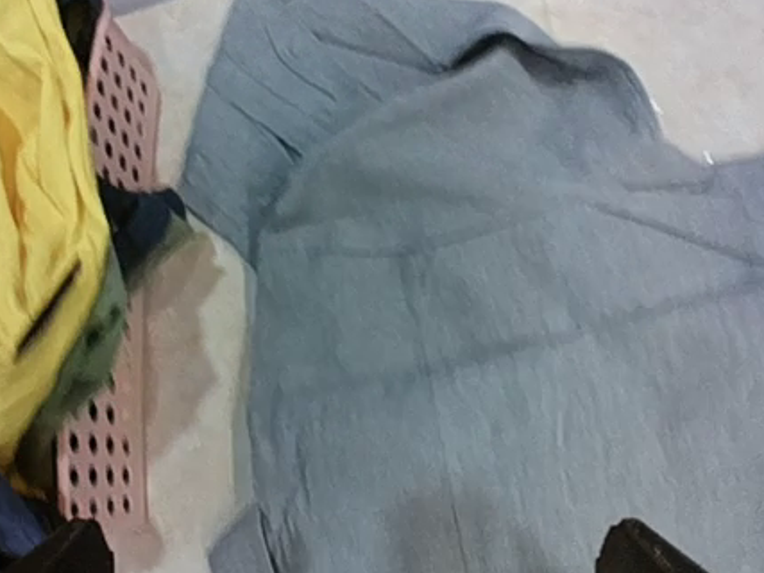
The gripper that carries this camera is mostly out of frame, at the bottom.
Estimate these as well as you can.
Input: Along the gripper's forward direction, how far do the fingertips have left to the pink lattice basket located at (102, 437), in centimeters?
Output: It's 13.6 cm.
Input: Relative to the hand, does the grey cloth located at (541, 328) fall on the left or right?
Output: Right, judging by the image.
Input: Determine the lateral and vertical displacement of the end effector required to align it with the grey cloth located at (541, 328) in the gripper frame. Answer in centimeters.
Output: Aligning the claw with the grey cloth located at (541, 328) in gripper coordinates takes 8.8 cm to the right and 6.3 cm down.
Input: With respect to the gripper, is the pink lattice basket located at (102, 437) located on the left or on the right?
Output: My answer: left.
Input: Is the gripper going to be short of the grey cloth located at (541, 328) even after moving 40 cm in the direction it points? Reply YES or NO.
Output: NO
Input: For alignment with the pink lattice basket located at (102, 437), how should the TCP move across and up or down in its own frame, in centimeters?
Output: Go 11.7 cm to the left and 10.2 cm down.
